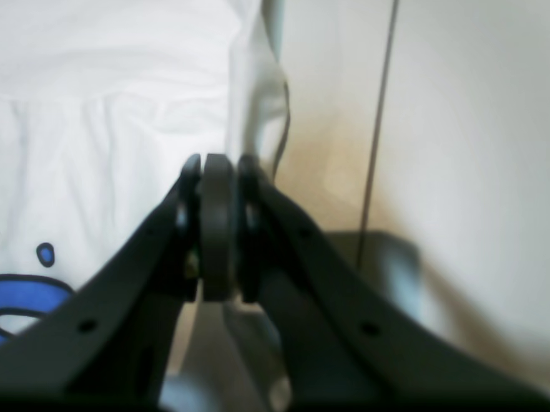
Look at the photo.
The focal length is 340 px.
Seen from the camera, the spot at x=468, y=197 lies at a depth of 11.5 cm.
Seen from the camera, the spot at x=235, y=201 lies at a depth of 9.7 cm.
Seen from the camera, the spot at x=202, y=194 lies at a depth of 9.2 cm.
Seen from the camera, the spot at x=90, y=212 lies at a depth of 14.0 cm.
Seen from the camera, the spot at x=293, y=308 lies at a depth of 7.6 cm.
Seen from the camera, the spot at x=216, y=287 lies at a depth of 9.2 cm.
